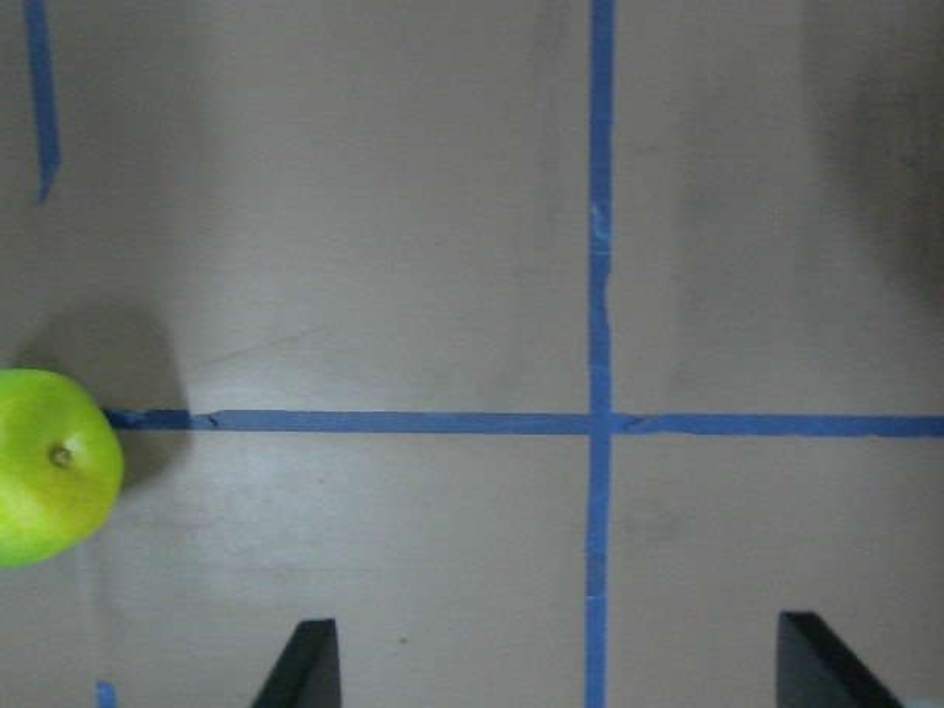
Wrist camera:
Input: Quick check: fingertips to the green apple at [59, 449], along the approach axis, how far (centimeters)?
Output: 12.3 centimeters.
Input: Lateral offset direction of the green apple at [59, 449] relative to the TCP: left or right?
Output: Left.
